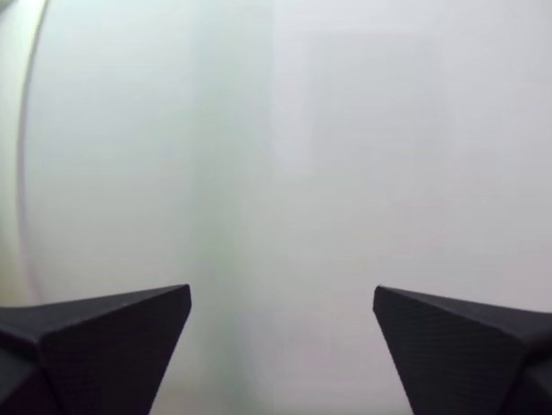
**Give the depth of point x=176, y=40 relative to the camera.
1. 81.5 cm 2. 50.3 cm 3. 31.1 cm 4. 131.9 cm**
2. 50.3 cm

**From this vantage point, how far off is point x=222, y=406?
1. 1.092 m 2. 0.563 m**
2. 0.563 m

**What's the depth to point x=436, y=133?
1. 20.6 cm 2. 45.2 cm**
2. 45.2 cm

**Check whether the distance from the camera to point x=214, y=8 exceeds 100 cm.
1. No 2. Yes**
1. No

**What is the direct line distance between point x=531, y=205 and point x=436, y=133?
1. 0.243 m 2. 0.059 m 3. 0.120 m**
1. 0.243 m

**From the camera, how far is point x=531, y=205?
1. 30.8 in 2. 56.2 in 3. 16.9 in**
3. 16.9 in

